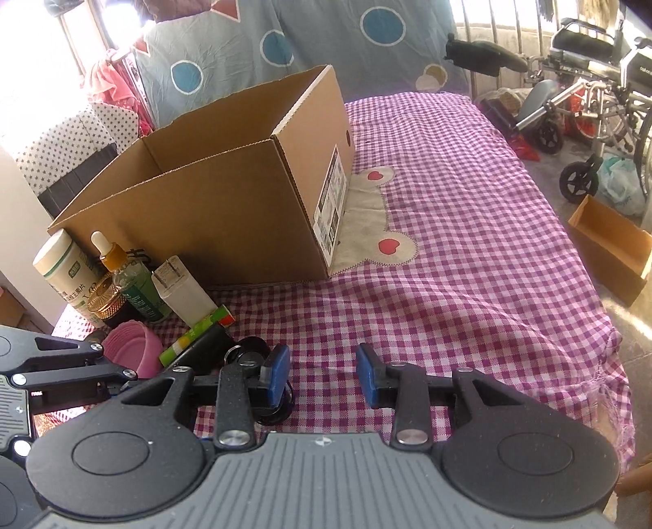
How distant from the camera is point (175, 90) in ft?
4.307

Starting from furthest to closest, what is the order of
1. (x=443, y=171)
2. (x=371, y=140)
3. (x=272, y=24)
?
(x=272, y=24) > (x=371, y=140) > (x=443, y=171)

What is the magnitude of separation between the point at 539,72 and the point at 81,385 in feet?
4.729

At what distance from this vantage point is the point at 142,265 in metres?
0.213

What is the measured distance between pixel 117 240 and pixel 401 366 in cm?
24.3

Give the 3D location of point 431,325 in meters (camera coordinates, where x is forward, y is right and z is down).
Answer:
(0.166, 0.062, 0.027)

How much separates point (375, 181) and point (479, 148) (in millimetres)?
125

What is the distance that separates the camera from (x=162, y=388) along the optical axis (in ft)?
0.246

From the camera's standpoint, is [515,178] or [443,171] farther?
[443,171]

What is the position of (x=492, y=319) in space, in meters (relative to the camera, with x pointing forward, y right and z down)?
(0.150, 0.094, 0.023)

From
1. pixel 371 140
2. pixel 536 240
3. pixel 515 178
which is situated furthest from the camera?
pixel 371 140

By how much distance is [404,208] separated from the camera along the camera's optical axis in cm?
24.6

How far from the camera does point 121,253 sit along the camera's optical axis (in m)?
0.196

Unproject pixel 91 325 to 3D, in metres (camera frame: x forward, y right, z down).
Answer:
(0.268, -0.263, 0.054)

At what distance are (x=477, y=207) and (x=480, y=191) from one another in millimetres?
25

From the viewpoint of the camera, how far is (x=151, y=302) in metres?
0.220

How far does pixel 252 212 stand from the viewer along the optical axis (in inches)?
6.86

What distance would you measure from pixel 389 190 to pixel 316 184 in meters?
0.104

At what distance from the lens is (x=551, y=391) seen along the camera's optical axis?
0.382ft

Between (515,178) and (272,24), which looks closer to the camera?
(515,178)

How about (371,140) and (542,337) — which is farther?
(371,140)

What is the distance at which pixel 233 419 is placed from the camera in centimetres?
6.2

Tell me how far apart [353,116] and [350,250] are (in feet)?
0.981
